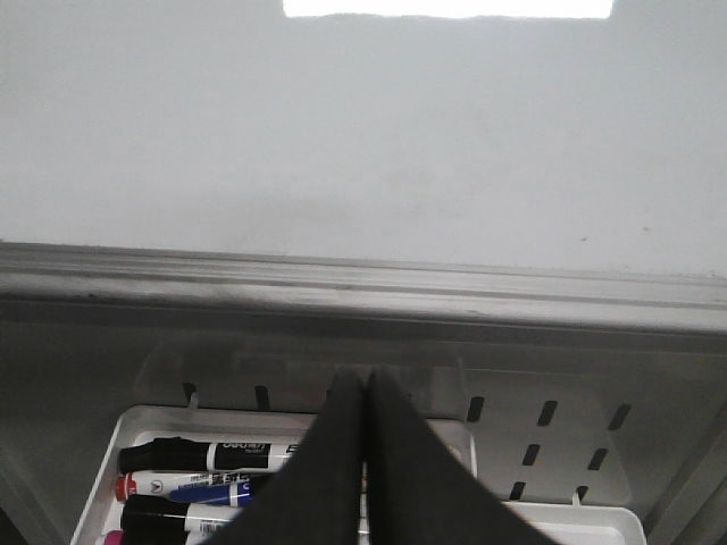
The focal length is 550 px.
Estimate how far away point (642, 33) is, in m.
0.195
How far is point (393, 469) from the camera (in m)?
0.077
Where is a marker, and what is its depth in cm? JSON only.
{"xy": [167, 453], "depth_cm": 30.6}
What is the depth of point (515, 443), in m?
0.325
